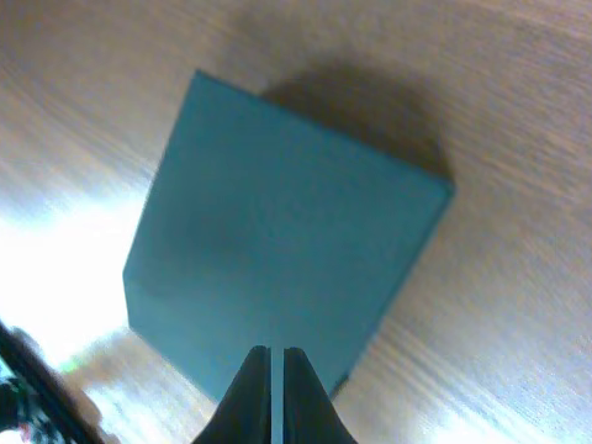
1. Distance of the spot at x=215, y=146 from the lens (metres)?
0.293 m
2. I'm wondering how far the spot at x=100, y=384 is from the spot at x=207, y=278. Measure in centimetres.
29.4 cm
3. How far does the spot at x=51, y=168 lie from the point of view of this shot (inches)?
19.9 in
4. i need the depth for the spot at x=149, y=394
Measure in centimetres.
44.3 cm
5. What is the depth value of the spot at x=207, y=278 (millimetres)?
299 mm
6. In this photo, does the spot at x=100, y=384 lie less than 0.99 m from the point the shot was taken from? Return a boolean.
True
